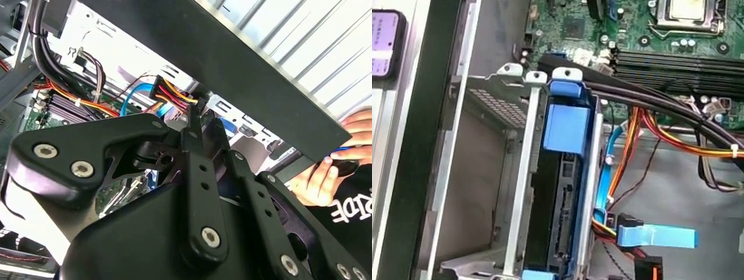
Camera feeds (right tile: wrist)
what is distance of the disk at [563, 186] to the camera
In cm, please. ~20.0 centimetres.
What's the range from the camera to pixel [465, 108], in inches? ~10.3 inches.
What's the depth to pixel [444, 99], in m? ~0.202 metres.
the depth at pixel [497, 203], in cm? ~35.4 centimetres.
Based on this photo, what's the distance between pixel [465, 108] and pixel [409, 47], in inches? ~7.9 inches.
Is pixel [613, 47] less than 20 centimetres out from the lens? No.
